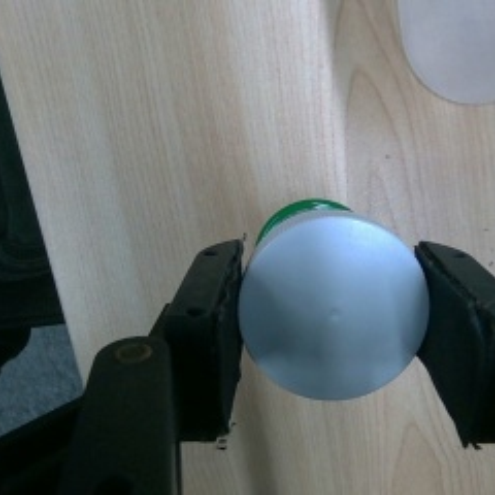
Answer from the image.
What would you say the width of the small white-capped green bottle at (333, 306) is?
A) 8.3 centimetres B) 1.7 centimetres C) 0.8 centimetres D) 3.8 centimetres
D

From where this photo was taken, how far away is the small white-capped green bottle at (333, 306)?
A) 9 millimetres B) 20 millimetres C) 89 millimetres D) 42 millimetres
C

